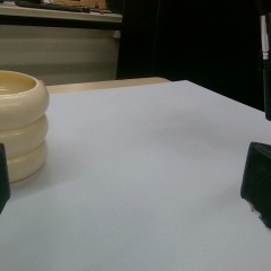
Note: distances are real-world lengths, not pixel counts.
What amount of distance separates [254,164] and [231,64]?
1226mm

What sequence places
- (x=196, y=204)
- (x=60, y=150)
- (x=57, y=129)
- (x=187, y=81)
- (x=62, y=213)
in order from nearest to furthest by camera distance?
(x=62, y=213) < (x=196, y=204) < (x=60, y=150) < (x=57, y=129) < (x=187, y=81)

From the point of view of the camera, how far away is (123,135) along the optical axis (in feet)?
1.282

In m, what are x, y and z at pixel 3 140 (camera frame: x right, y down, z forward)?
(-0.125, 0.005, 0.217)

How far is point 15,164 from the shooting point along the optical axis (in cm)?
23.6

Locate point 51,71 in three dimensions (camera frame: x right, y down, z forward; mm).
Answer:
(-586, -444, 1639)

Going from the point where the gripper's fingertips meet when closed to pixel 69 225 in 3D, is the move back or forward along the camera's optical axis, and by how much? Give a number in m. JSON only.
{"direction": "forward", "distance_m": 0.108}

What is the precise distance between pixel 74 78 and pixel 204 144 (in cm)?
155.9

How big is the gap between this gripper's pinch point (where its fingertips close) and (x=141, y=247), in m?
0.141

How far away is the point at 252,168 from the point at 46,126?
0.223m

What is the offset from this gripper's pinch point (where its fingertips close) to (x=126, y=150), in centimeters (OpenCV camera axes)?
(-0.7, 1.5, 24.1)

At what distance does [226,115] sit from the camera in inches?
21.87

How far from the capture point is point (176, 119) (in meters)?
0.491

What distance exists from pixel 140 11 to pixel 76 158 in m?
1.371

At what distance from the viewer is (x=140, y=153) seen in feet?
1.170

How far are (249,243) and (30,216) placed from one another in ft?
0.694

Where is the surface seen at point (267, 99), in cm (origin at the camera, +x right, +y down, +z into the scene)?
(14.7, -4.0, 30.0)

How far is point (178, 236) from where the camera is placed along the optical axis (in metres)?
0.240

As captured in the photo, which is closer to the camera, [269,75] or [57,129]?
[269,75]

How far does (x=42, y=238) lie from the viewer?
0.203 metres

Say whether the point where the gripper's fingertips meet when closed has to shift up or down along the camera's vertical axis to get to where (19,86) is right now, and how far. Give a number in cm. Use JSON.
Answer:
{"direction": "up", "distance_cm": 6.5}

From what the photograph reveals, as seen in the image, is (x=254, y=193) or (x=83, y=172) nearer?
(x=254, y=193)

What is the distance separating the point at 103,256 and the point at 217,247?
4.28 inches

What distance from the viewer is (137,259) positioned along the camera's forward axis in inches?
8.22

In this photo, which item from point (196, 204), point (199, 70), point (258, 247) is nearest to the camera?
point (258, 247)

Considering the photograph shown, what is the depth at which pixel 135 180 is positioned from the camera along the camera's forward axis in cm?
30.1
